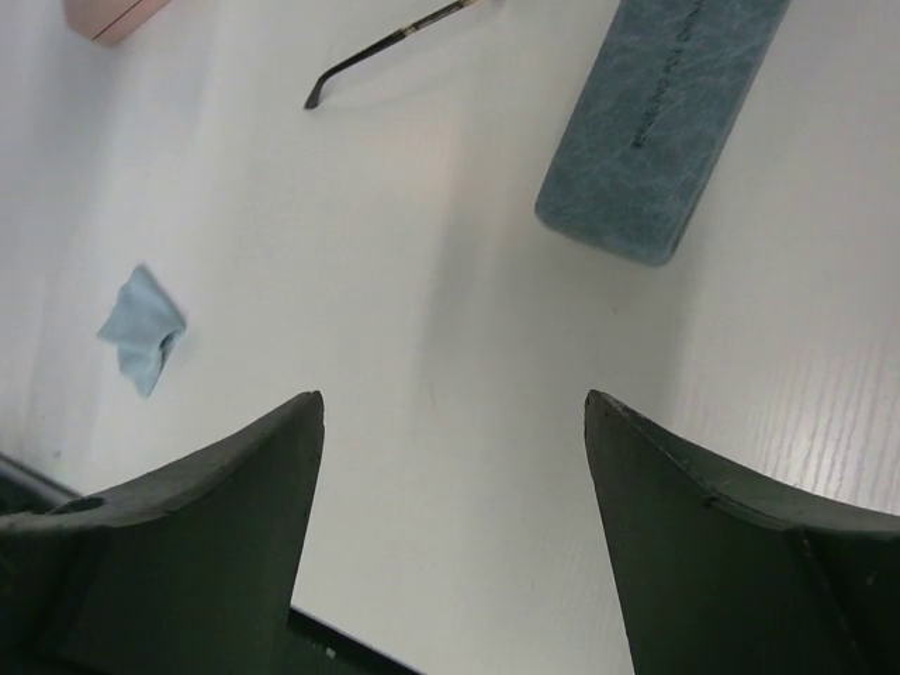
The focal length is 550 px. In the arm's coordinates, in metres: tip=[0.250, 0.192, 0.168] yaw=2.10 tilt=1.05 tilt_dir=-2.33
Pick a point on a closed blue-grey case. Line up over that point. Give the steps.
Closed blue-grey case: at (661, 127)
Where the gripper would land: (583, 398)
Offset right in the picture: about 0.047 m
Offset up in the picture: about 0.118 m
Picture right, in the arm's axes = (cos(yaw), sin(yaw)) = (cos(2.10), sin(2.10)) = (-0.505, 0.863)
Picture up, in the arm's axes = (-sin(yaw), cos(yaw)) = (-0.863, -0.505)
Move = offset right * picture right + offset up * picture up = 0.047 * (-0.505, 0.863) + 0.118 * (-0.863, -0.505) = (-0.126, -0.019) m
New position = tip + move = (0.250, 0.192) + (-0.126, -0.019) = (0.124, 0.173) m
Distance to move = sqrt((-0.126)^2 + (-0.019)^2) = 0.127 m
Lined up before moving (within 0.02 m)? 0.127 >= 0.02, so no
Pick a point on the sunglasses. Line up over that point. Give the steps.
Sunglasses: at (391, 40)
Where the gripper would land: (583, 398)
Offset right in the picture: about -0.093 m
Offset up in the picture: about 0.203 m
Picture right, in the arm's axes = (cos(yaw), sin(yaw)) = (cos(2.10), sin(2.10)) = (-0.505, 0.863)
Picture up, in the arm's axes = (-sin(yaw), cos(yaw)) = (-0.863, -0.505)
Move = offset right * picture right + offset up * picture up = -0.093 * (-0.505, 0.863) + 0.203 * (-0.863, -0.505) = (-0.128, -0.183) m
New position = tip + move = (0.250, 0.192) + (-0.128, -0.183) = (0.122, 0.009) m
Distance to move = sqrt((-0.128)^2 + (-0.183)^2) = 0.223 m
Lined up before moving (within 0.02 m)? 0.223 >= 0.02, so no
